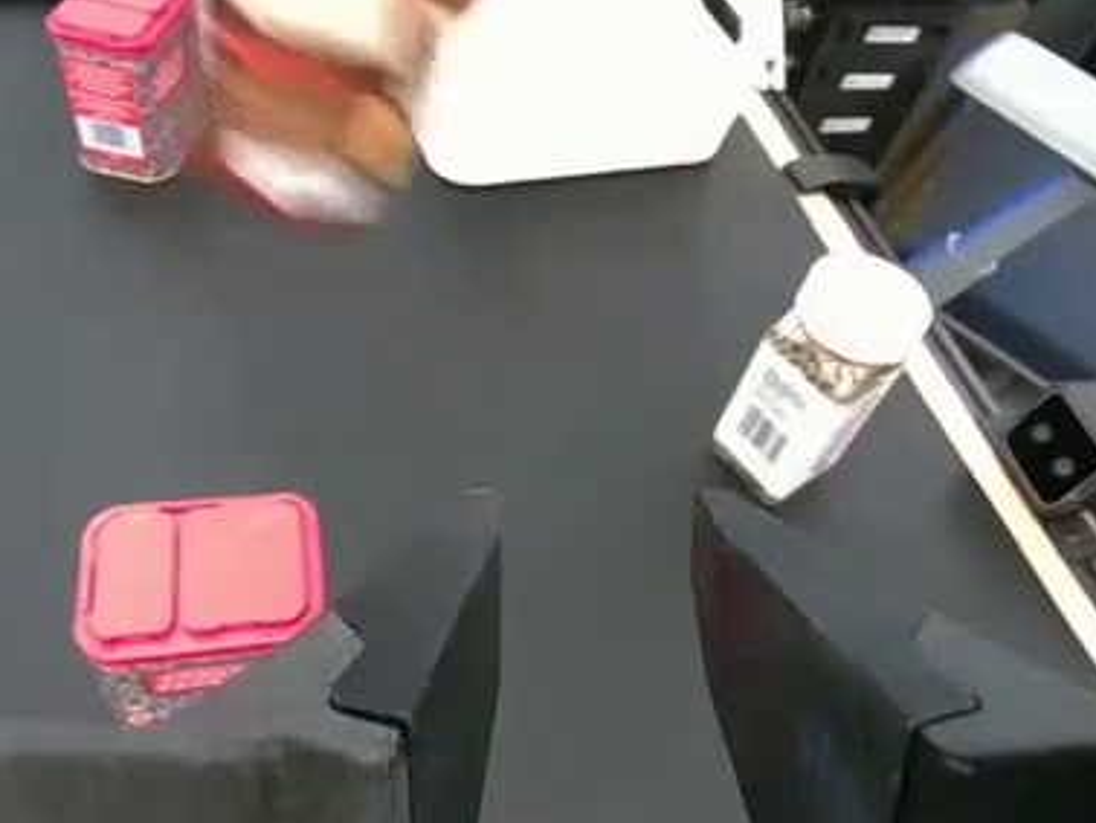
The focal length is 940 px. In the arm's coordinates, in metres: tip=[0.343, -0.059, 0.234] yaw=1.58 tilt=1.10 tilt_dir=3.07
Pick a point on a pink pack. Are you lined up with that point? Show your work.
Pink pack: at (192, 589)
Spot straight below the gripper: below the picture
Error right in the picture ≈ -0.078 m
Error up in the picture ≈ 0.075 m
Picture right, in the arm's axes = (cos(yaw), sin(yaw)) = (cos(1.58), sin(1.58)) = (-0.009, 1.000)
Picture up, in the arm's axes = (-sin(yaw), cos(yaw)) = (-1.000, -0.009)
Move = error right × picture right + error up × picture up = -0.078 × (-0.009, 1.000) + 0.075 × (-1.000, -0.009) = (-0.074, -0.079) m
Goal = tip + move = (0.343, -0.059) + (-0.074, -0.079) = (0.269, -0.138) m
Distance to move = √((-0.074)² + (-0.079)²) = 0.108 m
Lined up (within 0.02 m)? 0.108 ≥ 0.02, so no
